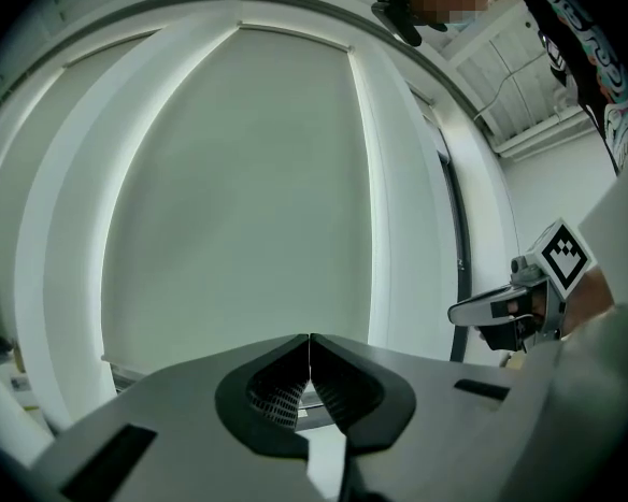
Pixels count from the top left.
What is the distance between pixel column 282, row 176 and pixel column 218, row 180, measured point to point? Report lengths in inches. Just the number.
6.7

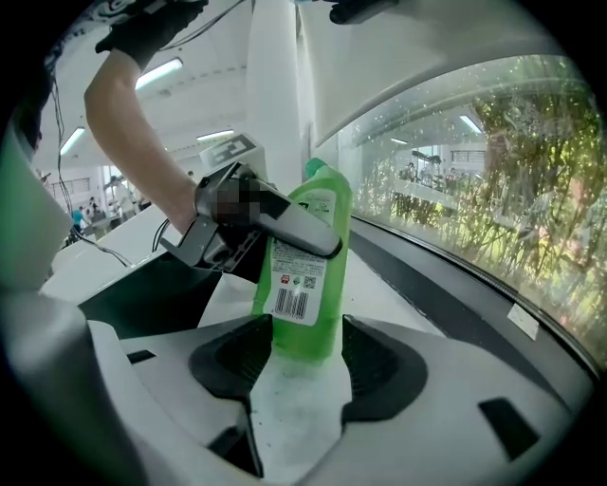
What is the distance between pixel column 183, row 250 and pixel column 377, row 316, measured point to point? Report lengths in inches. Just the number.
10.0

